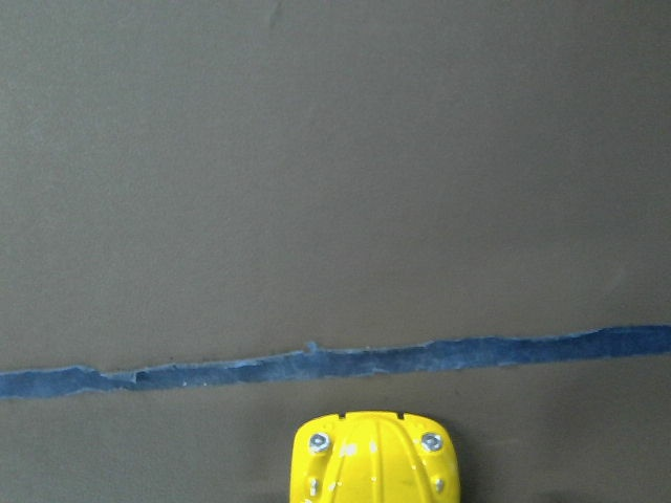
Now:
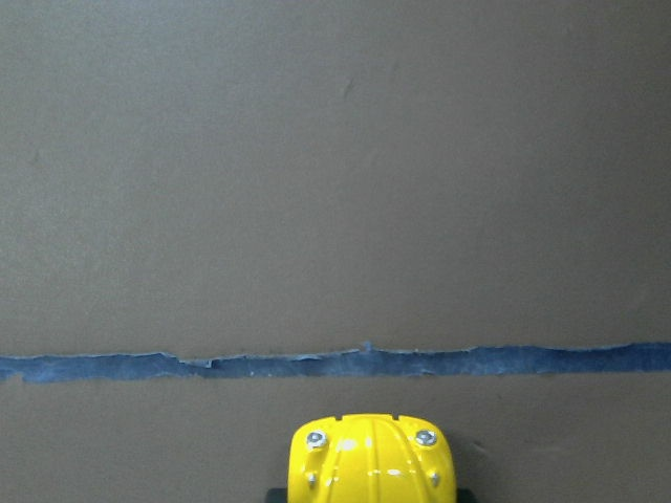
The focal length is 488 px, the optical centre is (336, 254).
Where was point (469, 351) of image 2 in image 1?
[425, 346]
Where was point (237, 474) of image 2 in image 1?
[180, 486]
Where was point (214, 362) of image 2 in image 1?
[140, 374]
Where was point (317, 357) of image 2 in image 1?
[256, 362]
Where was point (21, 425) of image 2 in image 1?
out of view
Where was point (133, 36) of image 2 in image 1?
out of view
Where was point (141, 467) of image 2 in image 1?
[74, 487]
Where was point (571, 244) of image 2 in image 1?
[546, 218]
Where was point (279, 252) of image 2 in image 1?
[203, 242]
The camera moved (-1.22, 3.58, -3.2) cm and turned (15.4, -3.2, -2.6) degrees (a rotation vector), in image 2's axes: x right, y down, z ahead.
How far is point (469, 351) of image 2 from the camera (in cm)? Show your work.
In image 1: (425, 346)
Lens distortion: small
With the camera's turn undone = (425, 346) rotated by (-15.4, 3.2, 2.6) degrees = (456, 500)
Shift in y = 500 - 351 = 149 px
Pixels from centre = 500 - 254 = 246 px
Depth = (focal length * move down - pixels from centre * move ahead) / shift = (488 * 3.58 - 246 * (-3.2)) / 149 = (1747.04 - (-787.2)) / 149 = 2534.24 / 149 = 17.0 cm
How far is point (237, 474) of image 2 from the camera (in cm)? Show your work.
In image 1: (180, 486)
Lens distortion: small
With the camera's turn undone = (180, 486) rotated by (-15.4, 3.2, 2.6) degrees = (168, 660)
Shift in y = 660 - 474 = 186 px
Pixels from centre = 660 - 254 = 406 px
Depth = (focal length * move down - pixels from centre * move ahead) / shift = (488 * 3.58 - 406 * (-3.2)) / 186 = (1747.04 - (-1299.2)) / 186 = 3046.24 / 186 = 16.4 cm
